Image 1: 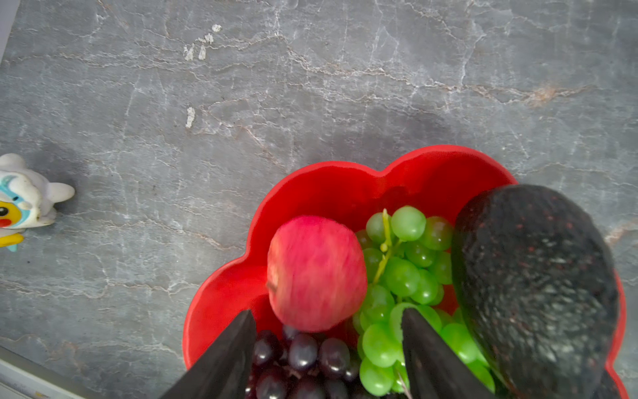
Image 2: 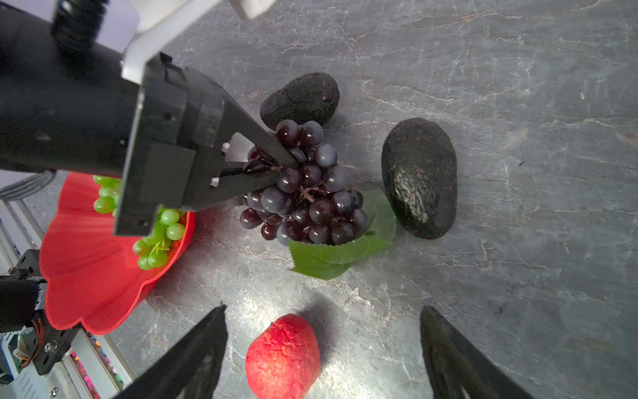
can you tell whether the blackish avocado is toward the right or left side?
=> right
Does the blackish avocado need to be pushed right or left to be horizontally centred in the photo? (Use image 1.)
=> left
